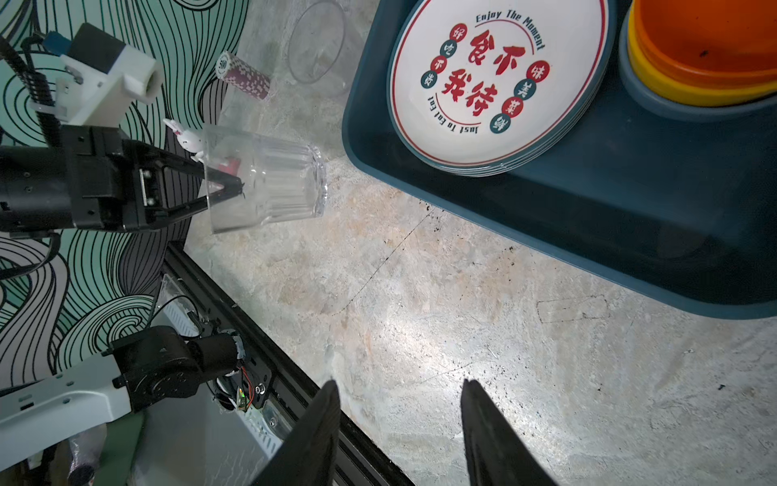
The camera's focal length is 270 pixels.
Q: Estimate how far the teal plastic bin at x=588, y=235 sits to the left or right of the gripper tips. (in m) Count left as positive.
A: -0.167
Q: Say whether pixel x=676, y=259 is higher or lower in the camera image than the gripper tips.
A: higher
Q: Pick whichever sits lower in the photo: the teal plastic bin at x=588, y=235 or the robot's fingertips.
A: the robot's fingertips
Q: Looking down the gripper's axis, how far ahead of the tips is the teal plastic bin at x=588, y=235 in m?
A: 0.151
